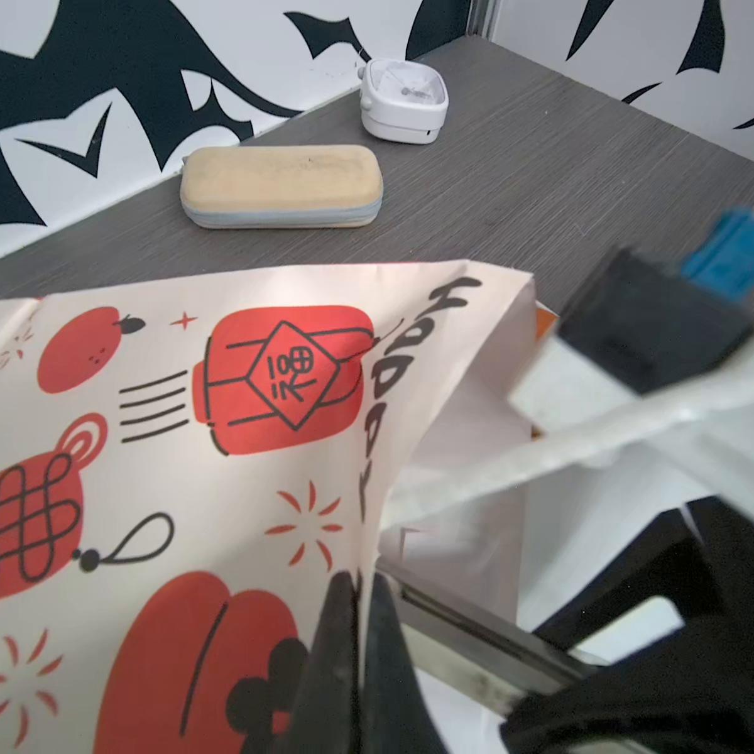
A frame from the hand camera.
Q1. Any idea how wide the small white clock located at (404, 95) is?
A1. approx. 91 millimeters

